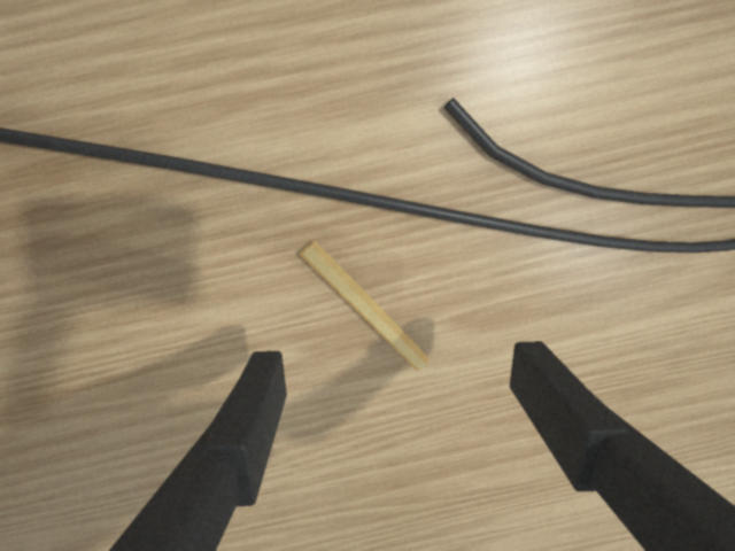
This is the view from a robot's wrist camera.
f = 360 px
Looking at this photo, would you say the surface at column 505, row 231 is nearer to the camera than the surface at column 488, row 352?
A: Yes B: No
Answer:
A: Yes
How far off is the surface at column 434, row 222 from whoever took this picture?
A: 14 centimeters B: 30 centimeters
Answer:
A: 14 centimeters
I'd like the distance from the camera to the surface at column 276, row 475.
A: 18 centimeters B: 36 centimeters
Answer:
A: 18 centimeters
Find the distance between the surface at column 426, row 397 and the camera.
A: 63 centimeters B: 17 centimeters C: 32 centimeters D: 9 centimeters
Answer:
B: 17 centimeters
